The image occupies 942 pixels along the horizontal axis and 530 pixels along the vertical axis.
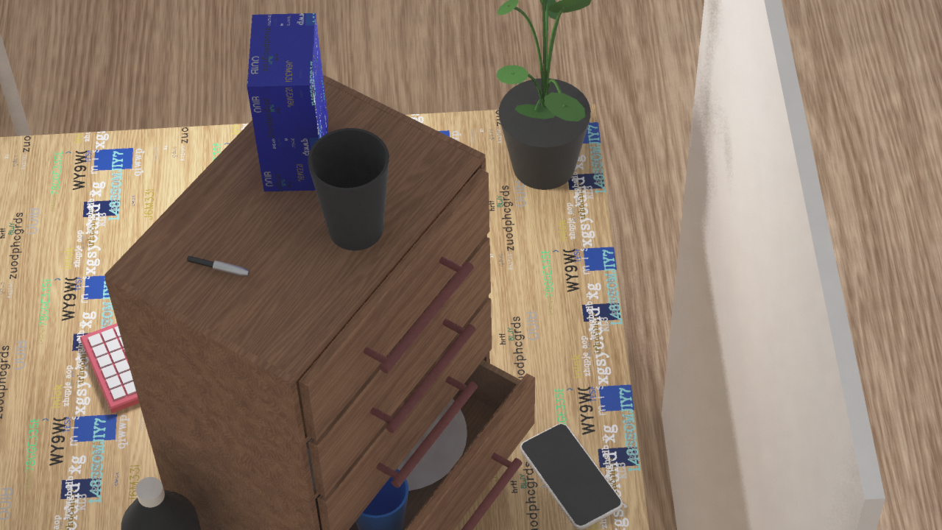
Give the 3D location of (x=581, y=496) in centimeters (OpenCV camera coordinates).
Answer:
(14.1, 29.6, 254.9)

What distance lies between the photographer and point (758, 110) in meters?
2.41

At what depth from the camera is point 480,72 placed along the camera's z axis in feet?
13.77

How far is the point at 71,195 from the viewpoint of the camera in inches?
113.25

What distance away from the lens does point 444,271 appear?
216.3 centimetres

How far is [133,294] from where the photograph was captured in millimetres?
2041

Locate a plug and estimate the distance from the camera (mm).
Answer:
[221, 266], 2049 mm

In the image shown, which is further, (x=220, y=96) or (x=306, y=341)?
(x=220, y=96)

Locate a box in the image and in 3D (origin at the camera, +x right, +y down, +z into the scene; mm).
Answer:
[286,97], at (-185, -168, 2001)

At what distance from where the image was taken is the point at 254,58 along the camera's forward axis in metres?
2.01

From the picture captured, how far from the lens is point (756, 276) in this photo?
2497 millimetres

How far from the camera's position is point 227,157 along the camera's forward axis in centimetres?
215.0

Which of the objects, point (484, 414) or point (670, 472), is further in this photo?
point (670, 472)

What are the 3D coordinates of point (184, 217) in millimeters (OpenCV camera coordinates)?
(-302, -50, 2101)

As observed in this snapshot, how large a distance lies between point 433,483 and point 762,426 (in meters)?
0.43

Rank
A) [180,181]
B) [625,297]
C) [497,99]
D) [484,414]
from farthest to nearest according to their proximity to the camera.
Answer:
[497,99], [625,297], [180,181], [484,414]

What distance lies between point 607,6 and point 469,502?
6.917 ft

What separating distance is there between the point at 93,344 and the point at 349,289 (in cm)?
76.7

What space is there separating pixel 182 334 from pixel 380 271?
21.2 centimetres
